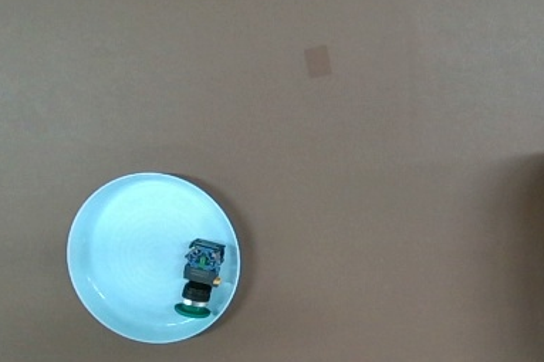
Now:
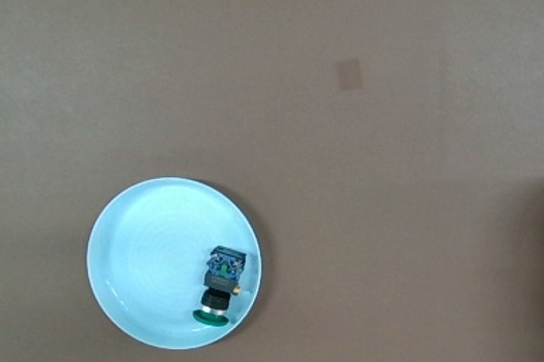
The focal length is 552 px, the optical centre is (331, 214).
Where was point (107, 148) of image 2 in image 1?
[81, 146]
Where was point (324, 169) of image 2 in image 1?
[298, 157]
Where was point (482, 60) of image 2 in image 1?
[450, 40]
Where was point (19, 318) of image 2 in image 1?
[4, 320]
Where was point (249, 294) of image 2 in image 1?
[229, 285]
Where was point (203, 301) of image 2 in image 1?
[184, 294]
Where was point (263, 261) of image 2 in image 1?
[242, 252]
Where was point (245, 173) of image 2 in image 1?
[219, 165]
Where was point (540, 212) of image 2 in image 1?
[516, 190]
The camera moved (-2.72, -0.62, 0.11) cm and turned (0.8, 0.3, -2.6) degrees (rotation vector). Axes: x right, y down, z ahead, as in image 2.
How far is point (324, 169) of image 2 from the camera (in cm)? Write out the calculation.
Same point in image 1: (298, 157)
Lens distortion: small
Without the rotation = (298, 157) rotated by (-0.8, -0.3, 2.6) degrees = (298, 163)
Parallax in x = 298 − 324 = -26 px
Pixels from centre = 298 − 331 = -33 px
Depth = (focal length × move right − pixels from centre × move ahead) / parallax = (552 × (-2.72) − (-33) × 0.11) / (-26) = (-1501.44 − (-3.63)) / (-26) = -1497.81 / (-26) = 57.6 cm
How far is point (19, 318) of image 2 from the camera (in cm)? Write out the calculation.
Same point in image 1: (4, 320)
Lens distortion: small
Without the rotation = (4, 320) rotated by (-0.8, -0.3, 2.6) degrees = (-5, 313)
Parallax in x = -5 − 19 = -24 px
Pixels from centre = -5 − 331 = -336 px
Depth = (focal length × move right − pixels from centre × move ahead) / parallax = (552 × (-2.72) − (-336) × 0.11) / (-24) = (-1501.44 − (-36.96)) / (-24) = -1464.48 / (-24) = 61.0 cm
